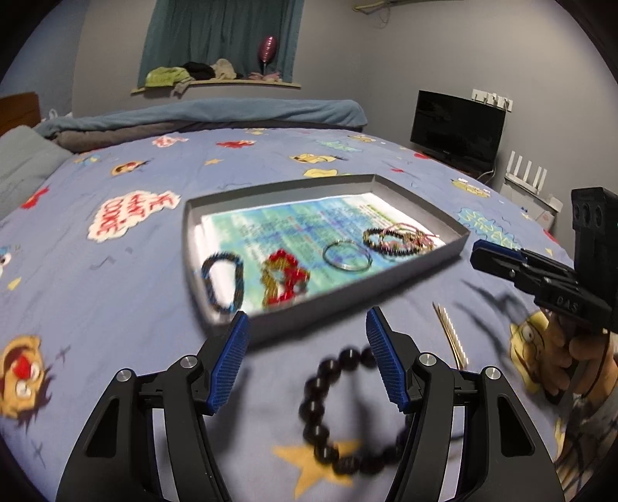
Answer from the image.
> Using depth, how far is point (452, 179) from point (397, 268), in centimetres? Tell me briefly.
distance from point (452, 179) to point (397, 268) is roughly 60.7 cm
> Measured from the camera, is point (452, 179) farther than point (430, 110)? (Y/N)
N
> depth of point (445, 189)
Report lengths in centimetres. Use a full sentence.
From where the picture was taken, point (445, 189) is about 49.9 cm away.
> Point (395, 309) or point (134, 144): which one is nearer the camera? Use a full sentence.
Of point (395, 309) and point (134, 144), the camera is closer to point (395, 309).
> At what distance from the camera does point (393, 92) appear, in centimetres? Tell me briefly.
The picture puts point (393, 92) at a depth of 175.1 cm.
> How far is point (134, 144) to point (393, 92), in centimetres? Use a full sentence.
Measured point to point, point (134, 144) and point (393, 92) are 213.1 cm apart.
